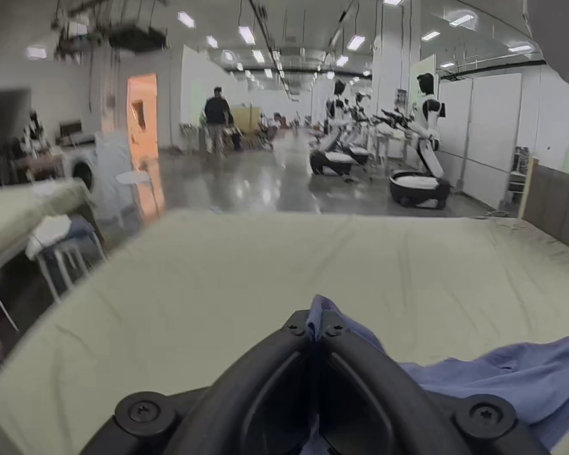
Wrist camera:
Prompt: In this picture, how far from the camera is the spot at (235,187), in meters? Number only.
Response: 3.517

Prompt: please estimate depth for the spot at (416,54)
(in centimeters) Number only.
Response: 458.2

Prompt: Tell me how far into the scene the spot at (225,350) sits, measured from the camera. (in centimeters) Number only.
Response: 44.5

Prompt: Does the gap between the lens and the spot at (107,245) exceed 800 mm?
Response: yes

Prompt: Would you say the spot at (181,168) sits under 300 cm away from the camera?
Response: no

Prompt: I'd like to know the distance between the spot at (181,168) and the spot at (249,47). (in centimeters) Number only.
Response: 506.7

